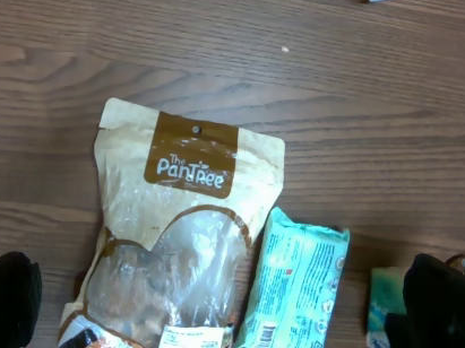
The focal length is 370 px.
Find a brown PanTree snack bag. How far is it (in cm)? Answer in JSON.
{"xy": [192, 172], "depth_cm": 28.7}
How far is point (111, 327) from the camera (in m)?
0.280
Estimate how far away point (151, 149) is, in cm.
28.7
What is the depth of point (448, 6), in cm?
35.8
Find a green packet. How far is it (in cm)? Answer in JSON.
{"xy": [293, 293], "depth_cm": 30.9}
